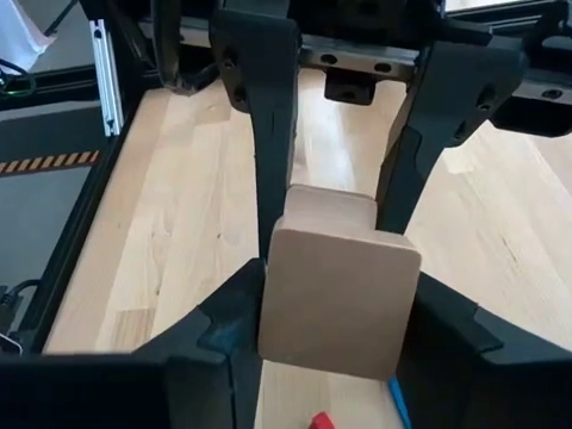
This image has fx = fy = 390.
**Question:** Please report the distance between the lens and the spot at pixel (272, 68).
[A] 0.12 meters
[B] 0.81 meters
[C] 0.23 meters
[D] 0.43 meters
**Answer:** [A] 0.12 meters

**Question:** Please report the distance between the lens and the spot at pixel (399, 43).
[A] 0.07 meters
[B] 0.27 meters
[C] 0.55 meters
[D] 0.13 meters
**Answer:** [D] 0.13 meters

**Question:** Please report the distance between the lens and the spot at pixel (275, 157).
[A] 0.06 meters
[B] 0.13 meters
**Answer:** [B] 0.13 meters

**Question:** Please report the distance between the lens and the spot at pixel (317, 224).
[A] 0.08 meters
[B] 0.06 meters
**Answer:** [A] 0.08 meters

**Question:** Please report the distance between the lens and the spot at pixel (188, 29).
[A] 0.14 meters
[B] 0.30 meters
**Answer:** [A] 0.14 meters

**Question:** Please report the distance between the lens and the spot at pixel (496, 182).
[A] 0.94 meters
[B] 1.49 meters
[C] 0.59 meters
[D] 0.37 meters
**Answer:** [D] 0.37 meters

